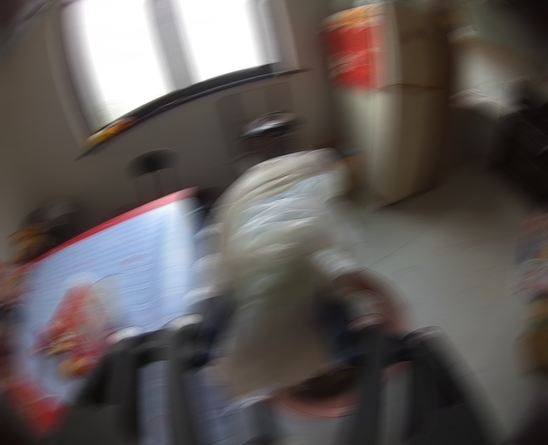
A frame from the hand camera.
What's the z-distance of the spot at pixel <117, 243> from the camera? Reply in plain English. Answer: Its depth is about 48.1 centimeters.
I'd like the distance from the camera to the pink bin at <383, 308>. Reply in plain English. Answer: 30.1 centimeters.
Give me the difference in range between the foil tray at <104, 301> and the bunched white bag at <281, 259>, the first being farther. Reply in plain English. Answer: 23.2 centimeters, approximately.
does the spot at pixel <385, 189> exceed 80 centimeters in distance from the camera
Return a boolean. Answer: true
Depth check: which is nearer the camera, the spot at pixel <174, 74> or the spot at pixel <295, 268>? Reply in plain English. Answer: The spot at pixel <295, 268> is the nearer one.
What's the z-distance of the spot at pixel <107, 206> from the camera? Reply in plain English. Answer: The camera is 122.8 centimeters from the spot at pixel <107, 206>.
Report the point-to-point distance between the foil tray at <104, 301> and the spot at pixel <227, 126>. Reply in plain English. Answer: Just about 126.3 centimeters.
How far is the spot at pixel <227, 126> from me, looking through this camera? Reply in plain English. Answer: It's roughly 126.7 centimeters from the lens.
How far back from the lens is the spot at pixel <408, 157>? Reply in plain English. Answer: I'd estimate 113.4 centimeters.
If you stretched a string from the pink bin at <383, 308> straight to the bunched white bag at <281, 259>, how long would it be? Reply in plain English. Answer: Close to 30.6 centimeters.
